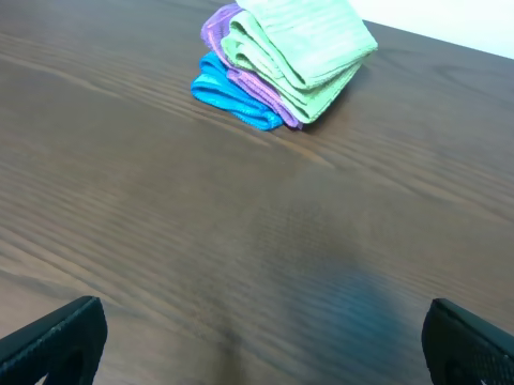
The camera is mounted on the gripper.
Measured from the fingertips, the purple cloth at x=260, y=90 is 25.4 centimeters away.
